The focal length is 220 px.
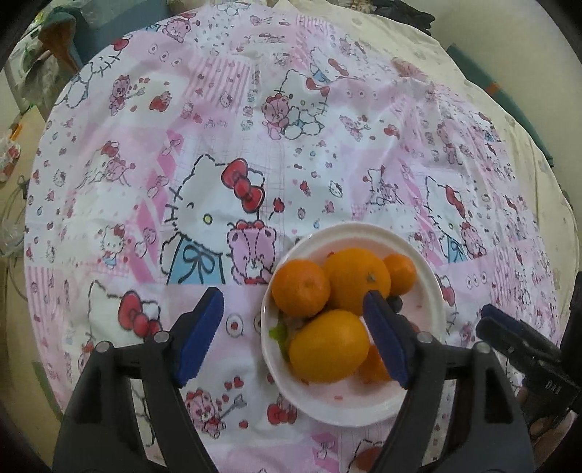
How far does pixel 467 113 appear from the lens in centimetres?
48.5

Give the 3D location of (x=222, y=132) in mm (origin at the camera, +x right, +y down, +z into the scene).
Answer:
(-82, -118, 235)

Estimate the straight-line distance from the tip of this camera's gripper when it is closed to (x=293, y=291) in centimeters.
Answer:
2.6

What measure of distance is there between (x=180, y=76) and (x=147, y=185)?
0.539 ft

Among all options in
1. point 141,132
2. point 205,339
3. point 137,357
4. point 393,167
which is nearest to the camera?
point 137,357

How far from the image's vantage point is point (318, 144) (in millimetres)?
248

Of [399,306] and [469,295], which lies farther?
[469,295]

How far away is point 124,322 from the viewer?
0.125 meters

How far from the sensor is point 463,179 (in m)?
0.317

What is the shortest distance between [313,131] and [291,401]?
286 millimetres

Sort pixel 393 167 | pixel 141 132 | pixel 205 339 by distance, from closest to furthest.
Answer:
pixel 205 339, pixel 141 132, pixel 393 167

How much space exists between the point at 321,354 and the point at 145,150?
0.248 meters

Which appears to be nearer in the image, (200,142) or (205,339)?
(205,339)

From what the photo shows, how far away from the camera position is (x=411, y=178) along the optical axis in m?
0.291

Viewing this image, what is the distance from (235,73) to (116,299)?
31.5cm

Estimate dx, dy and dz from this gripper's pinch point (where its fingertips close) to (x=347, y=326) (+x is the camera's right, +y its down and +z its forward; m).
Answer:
(0.039, 0.029, 0.013)

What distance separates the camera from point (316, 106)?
28.0cm

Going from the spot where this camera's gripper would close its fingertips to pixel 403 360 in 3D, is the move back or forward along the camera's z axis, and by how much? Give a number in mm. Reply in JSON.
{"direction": "back", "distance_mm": 68}

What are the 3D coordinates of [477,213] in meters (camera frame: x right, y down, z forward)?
(0.323, -0.036, 0.291)

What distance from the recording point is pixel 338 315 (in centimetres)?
14.9

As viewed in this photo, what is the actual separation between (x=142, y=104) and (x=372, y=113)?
1.074 feet

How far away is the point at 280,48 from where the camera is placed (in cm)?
28.6

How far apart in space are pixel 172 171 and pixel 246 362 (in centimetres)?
18.7

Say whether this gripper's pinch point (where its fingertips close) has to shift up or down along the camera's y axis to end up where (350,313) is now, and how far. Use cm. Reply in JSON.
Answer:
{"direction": "down", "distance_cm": 2.4}

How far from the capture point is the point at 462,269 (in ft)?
0.805

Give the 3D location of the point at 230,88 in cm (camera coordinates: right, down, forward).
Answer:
(-8.5, -19.8, 25.1)

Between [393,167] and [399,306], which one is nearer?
[399,306]
